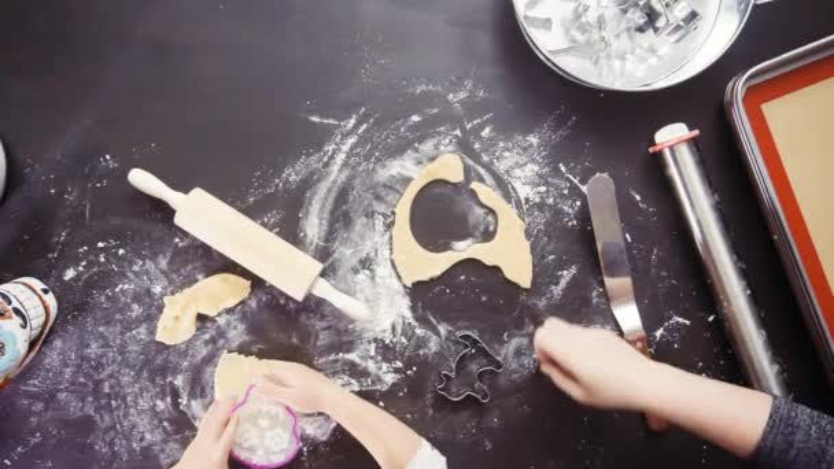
(1) How wide is the metal rolling pin at column 718, row 255 where the fingers would close on it, in centimeters? Spell it out.
Solution: four centimetres
(2) would the offset spatula at column 616, row 268 be more than 1.8 centimetres across
Solution: yep
(3) Is the wooden rolling pin at column 248, row 243 small enough across to fit a 10 centimetres opening?
Solution: yep
(4) Looking at the dough scrap at column 484, row 253, how wide is it, in centimeters? Spell it out.
Solution: nineteen centimetres
